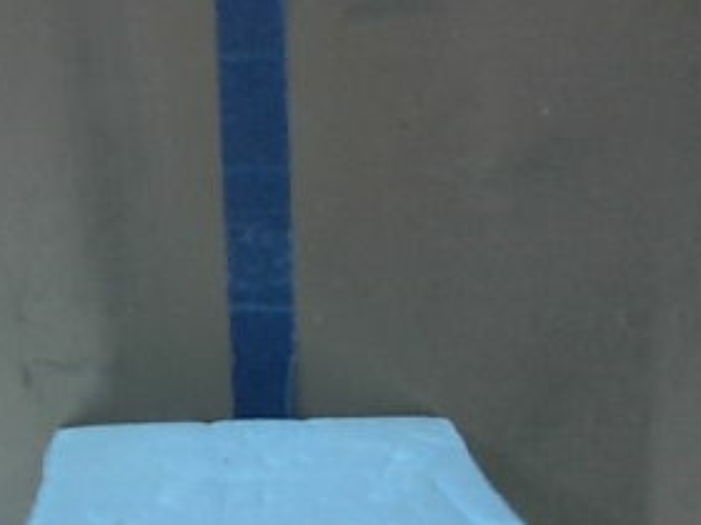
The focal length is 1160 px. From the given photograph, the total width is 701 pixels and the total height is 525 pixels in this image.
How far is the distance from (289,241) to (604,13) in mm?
54

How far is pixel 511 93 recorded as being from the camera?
6.86 inches

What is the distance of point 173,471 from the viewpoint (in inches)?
5.98

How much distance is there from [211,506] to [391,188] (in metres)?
0.057

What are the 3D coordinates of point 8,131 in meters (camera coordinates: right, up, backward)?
(-0.049, 0.019, -0.166)

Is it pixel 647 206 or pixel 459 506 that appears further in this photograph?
pixel 647 206

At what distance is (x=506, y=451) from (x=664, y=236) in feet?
0.130

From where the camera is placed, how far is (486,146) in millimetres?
175

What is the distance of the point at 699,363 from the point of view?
185 mm

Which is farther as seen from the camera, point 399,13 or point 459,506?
point 399,13

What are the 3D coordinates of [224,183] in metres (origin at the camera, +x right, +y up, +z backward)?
(-0.019, 0.012, -0.171)

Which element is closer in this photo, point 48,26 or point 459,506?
point 459,506

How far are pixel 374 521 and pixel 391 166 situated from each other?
0.187ft

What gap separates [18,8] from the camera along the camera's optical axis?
0.536 ft

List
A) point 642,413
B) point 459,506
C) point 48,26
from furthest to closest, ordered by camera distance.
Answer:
point 642,413
point 48,26
point 459,506

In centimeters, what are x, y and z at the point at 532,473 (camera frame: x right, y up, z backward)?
(2.8, -3.3, -18.5)

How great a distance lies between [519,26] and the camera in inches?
6.80

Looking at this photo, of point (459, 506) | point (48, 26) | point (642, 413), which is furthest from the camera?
point (642, 413)

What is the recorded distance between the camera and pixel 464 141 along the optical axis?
0.175 meters

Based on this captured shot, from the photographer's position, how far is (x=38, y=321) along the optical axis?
0.171 m

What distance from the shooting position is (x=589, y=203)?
0.178 metres
